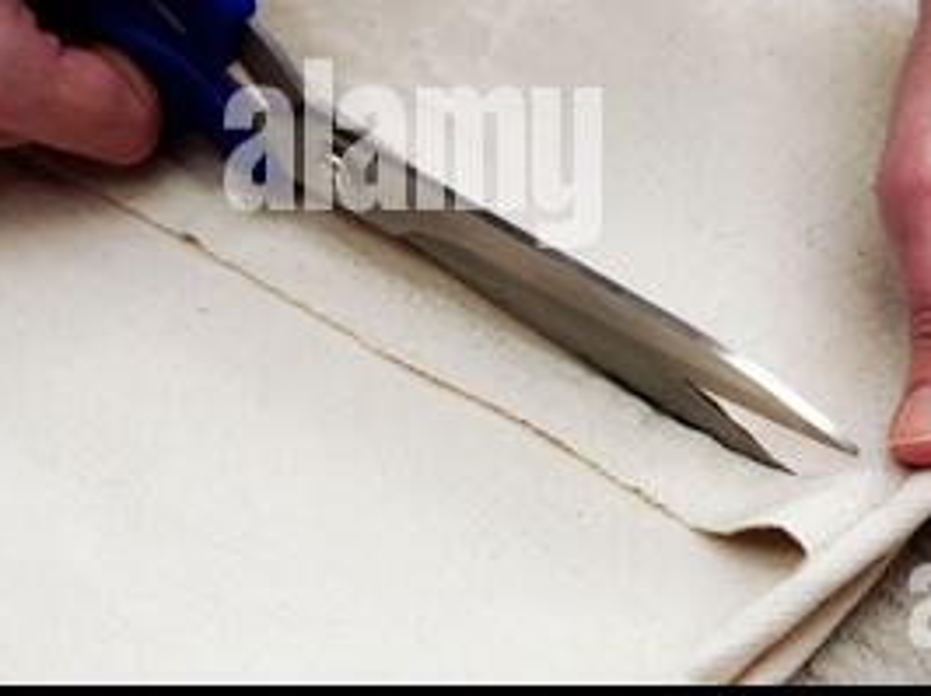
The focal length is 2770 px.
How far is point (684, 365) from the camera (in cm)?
53.8
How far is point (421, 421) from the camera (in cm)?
55.8
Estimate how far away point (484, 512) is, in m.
0.543
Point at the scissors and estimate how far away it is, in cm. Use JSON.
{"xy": [229, 50], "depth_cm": 58.6}
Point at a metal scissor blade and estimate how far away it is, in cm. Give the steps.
Pixel: (551, 288)
Edge pixels: (250, 71), (852, 449)
Size in the image = √((852 - 250)² + (449 - 71)²) = 711 px
Real size ≈ 14.1 cm
Distance from the camera = focal length · real size / size in the image = 2770 · 14.1 / 711 = 54.9 cm
